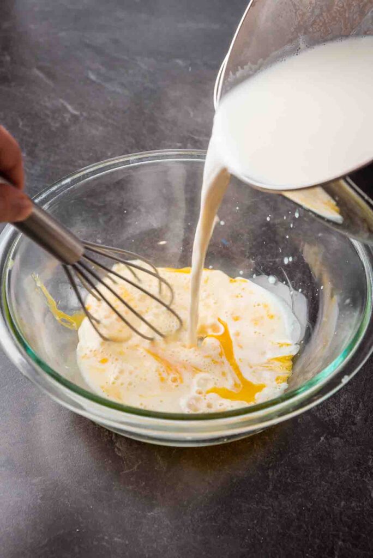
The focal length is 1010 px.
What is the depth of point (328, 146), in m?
0.583
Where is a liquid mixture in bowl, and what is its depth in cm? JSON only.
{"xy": [201, 367], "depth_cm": 70.7}
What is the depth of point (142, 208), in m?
0.778
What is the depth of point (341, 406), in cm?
69.4
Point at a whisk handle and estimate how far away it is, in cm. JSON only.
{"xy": [52, 236], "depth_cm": 59.9}
